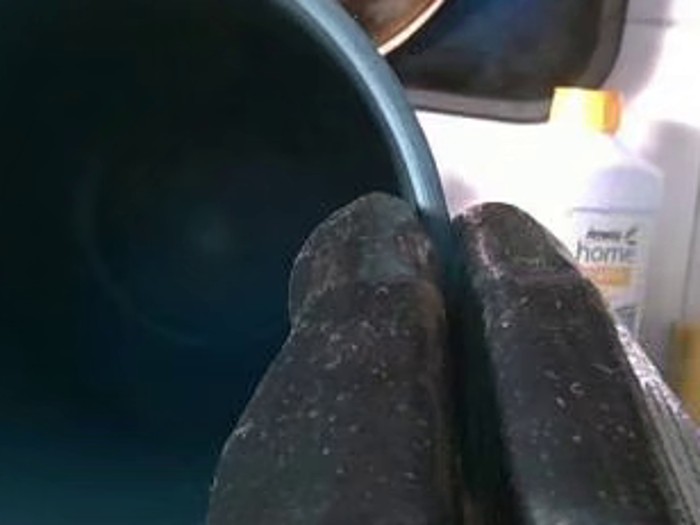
Figure out whether the point at (303, 276) or the point at (639, 82) is nearer the camera. Reply in plain English.
The point at (303, 276) is closer to the camera.
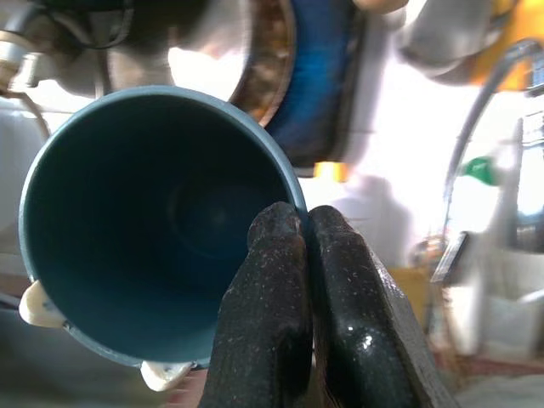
Figure out whether the point at (530, 197) or the point at (342, 66) is nearer the camera. Reply in plain English.
The point at (530, 197) is closer to the camera.
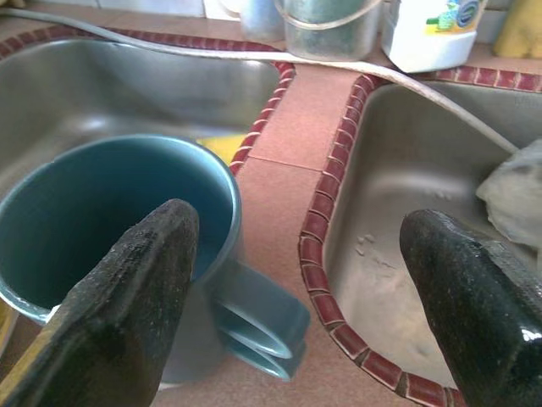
Figure out whether the point at (165, 390) or the point at (306, 281) is nearer the camera. Reply in plain English.
The point at (165, 390) is closer to the camera.
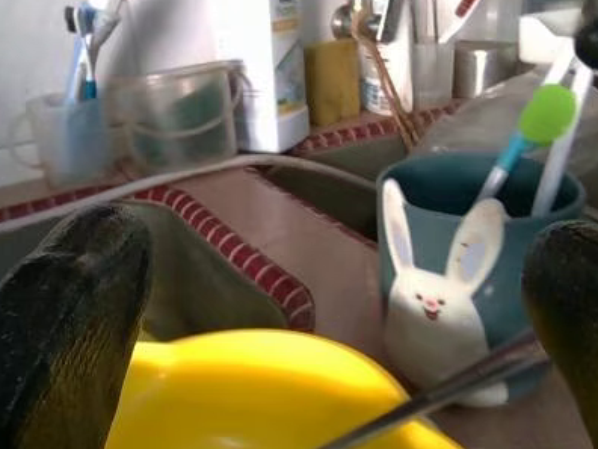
Figure out whether the point at (505, 188) or the point at (150, 41) is nearer the camera. Reply in plain English.
The point at (505, 188) is closer to the camera.
